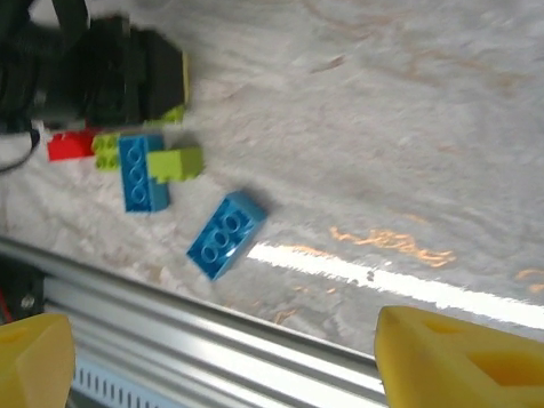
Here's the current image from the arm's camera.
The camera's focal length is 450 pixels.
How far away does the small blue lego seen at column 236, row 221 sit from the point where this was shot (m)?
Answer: 0.325
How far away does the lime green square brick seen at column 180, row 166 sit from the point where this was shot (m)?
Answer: 0.333
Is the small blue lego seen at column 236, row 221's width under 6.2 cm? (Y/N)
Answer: Y
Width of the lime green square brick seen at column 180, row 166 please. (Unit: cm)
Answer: 2.3
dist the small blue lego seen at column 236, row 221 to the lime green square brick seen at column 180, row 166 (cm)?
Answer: 5.8
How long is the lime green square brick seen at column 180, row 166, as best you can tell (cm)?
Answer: 4.3
